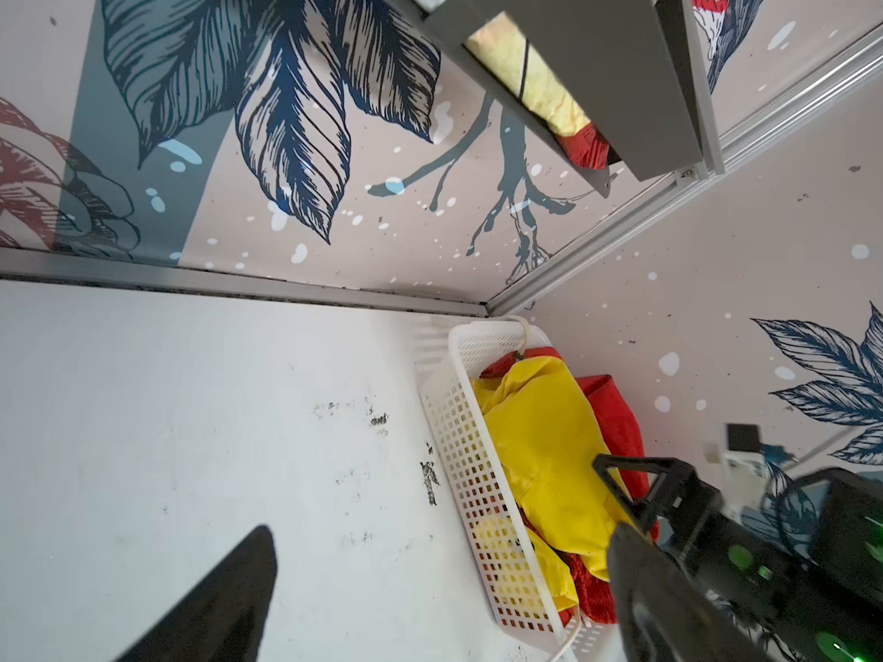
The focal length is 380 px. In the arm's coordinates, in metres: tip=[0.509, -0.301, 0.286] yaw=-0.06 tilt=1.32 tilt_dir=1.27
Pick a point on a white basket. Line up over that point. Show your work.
White basket: pixel (508, 566)
Where the gripper would land: (138, 646)
Gap right in the image ≈ 0.296 m
Gap up in the image ≈ 0.073 m
Image right, in the arm's axes = (cos(yaw), sin(yaw)) = (cos(-0.06), sin(-0.06)) = (0.998, -0.060)
Image up, in the arm's axes = (-sin(yaw), cos(yaw)) = (0.060, 0.998)
Move = gap right × image right + gap up × image up = 0.296 × (0.998, -0.060) + 0.073 × (0.060, 0.998) = (0.300, 0.055) m
Goal = tip + move = (0.509, -0.301) + (0.300, 0.055) = (0.809, -0.246) m
Length of the move = √(0.300² + 0.055²) = 0.305 m
Lined up before moving (within 0.02 m)? 0.305 ≥ 0.02, so no
